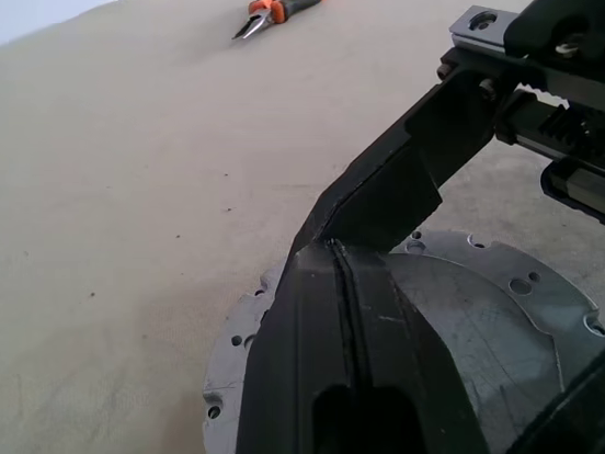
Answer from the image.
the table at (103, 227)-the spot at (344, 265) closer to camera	The spot at (344, 265)
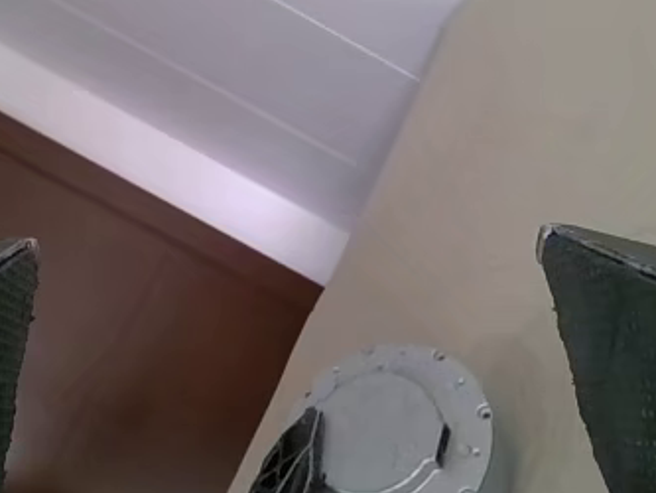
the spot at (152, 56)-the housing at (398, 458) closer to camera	The housing at (398, 458)
